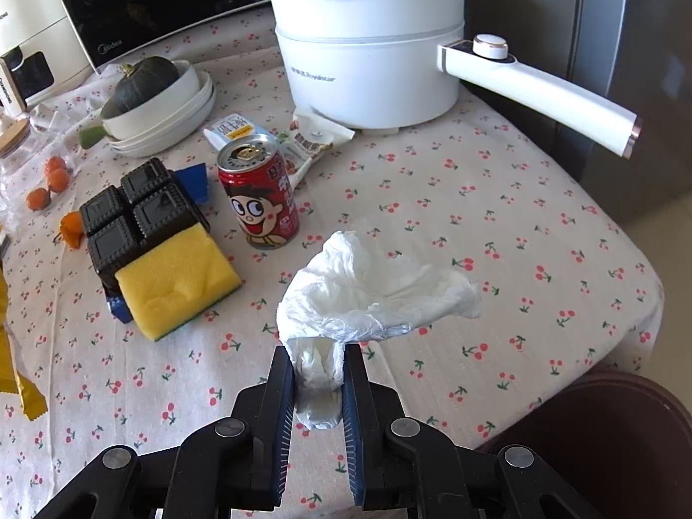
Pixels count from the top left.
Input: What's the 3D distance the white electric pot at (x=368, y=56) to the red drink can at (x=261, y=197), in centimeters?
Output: 18.9
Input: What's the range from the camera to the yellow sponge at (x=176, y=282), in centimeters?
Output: 26.3
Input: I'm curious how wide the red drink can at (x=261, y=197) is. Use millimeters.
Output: 51
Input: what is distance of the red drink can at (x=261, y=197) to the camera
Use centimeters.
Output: 26.8
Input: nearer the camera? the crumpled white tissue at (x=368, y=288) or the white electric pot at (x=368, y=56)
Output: crumpled white tissue
